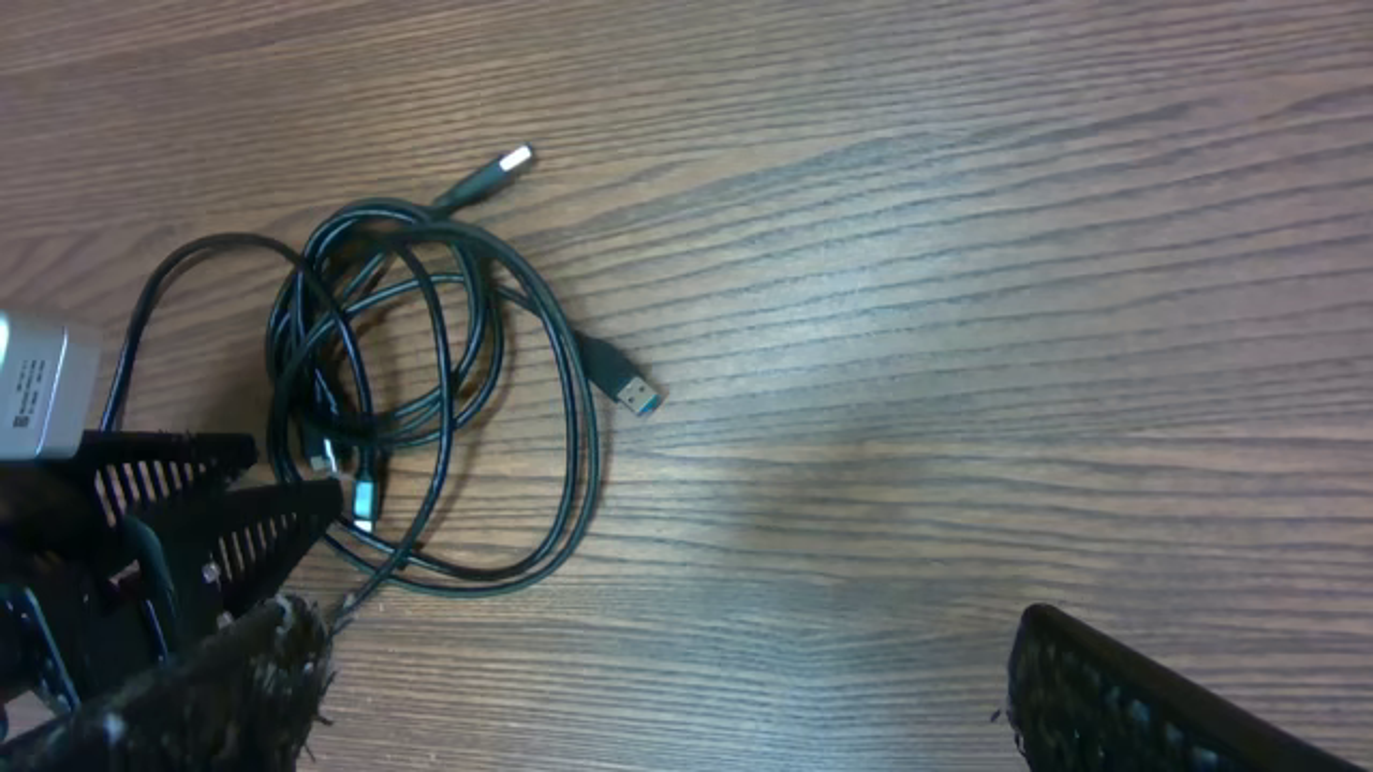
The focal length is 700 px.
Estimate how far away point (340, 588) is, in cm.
31.9
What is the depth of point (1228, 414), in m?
0.246
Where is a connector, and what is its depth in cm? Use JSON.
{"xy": [479, 185], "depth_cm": 30.4}
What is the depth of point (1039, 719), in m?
0.088
